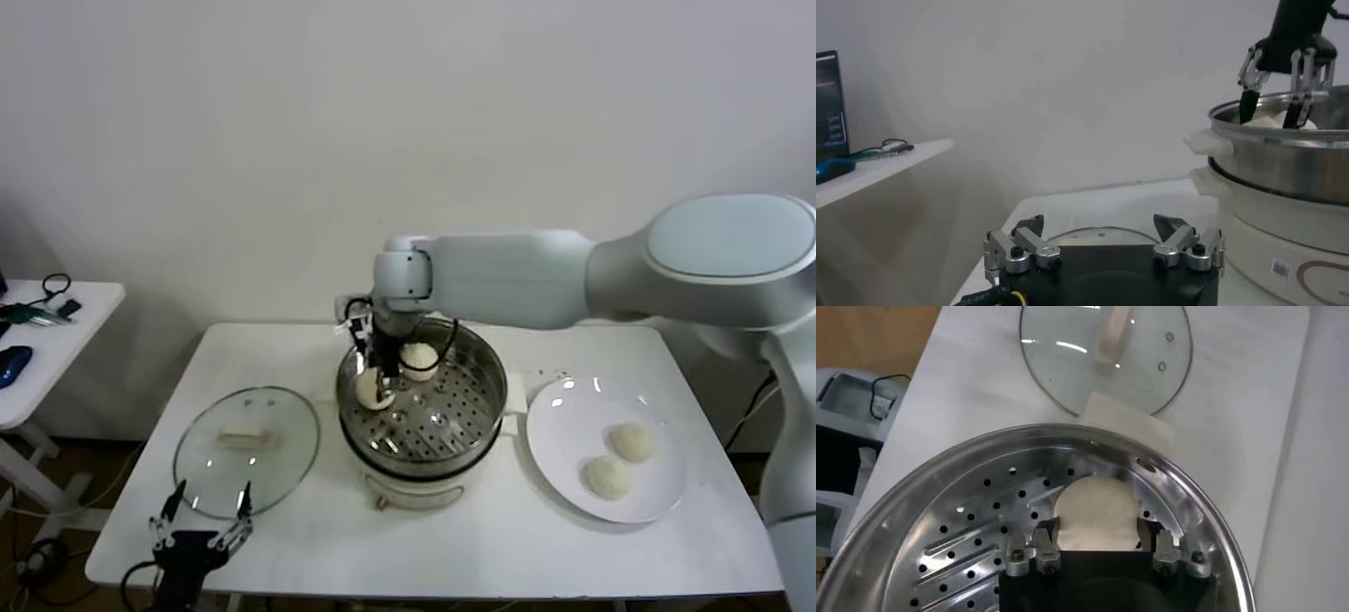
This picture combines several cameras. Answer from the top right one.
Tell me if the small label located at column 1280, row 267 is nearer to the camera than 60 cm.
yep
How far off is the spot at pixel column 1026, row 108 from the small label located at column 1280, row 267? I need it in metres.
0.60 m
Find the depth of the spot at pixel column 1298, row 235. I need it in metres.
0.29 m
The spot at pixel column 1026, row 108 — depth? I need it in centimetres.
71 cm
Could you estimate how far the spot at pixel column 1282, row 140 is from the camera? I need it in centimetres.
27 cm
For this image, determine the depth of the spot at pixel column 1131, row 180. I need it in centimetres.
74 cm
